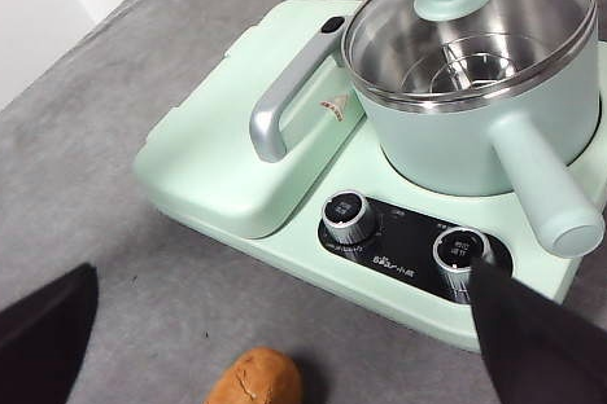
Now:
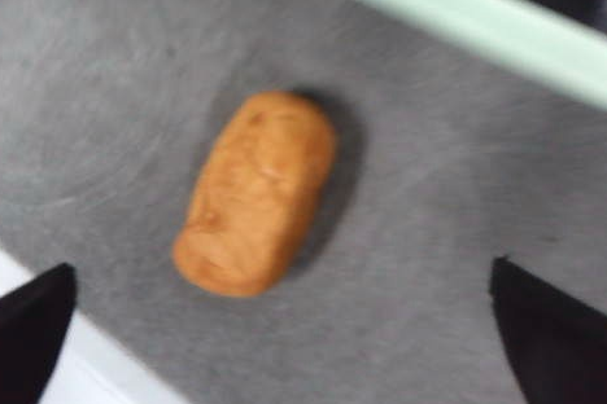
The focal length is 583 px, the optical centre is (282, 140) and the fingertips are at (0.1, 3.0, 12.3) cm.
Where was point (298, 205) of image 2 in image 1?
out of view
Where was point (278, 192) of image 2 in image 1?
out of view
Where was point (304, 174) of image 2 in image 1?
[274, 394]
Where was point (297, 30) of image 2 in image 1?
[289, 317]
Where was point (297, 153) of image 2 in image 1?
[271, 380]
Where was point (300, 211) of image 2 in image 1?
out of view
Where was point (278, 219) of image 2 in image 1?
out of view
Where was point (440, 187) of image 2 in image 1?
out of view
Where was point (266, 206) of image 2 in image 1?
out of view
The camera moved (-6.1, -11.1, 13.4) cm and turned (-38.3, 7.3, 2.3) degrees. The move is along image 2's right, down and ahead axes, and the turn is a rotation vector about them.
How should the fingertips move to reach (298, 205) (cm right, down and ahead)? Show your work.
In image 1: out of view, so can't triangulate
Estimated depth ≈ 23.7 cm
Right of the camera = (x - centre x) * depth / focal length = (298 - 282) * 23.7 / 583 = 0.7 cm
Down from the camera = (y - centre y) * depth / focal length = (205 - 140) * 23.7 / 583 = 2.6 cm
From the fingertips = (right, down, depth) - fingertips = (0.7, 2.6, 23.7) - (0.1, 3.0, 12.3) = (0.6, -0.4, 11.4) cm
If I closed now, would that point be between the fingertips? no
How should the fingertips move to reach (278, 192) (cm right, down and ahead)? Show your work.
In image 1: out of view, so can't triangulate
Estimated depth ≈ 23.4 cm
Right of the camera = (x - centre x) * depth / focal length = (278 - 282) * 23.4 / 583 = -0.2 cm
Down from the camera = (y - centre y) * depth / focal length = (192 - 140) * 23.4 / 583 = 2.1 cm
From the fingertips = (right, down, depth) - fingertips = (-0.2, 2.1, 23.4) - (0.1, 3.0, 12.3) = (-0.3, -0.9, 11.1) cm
If I closed now, would that point be between the fingertips? no
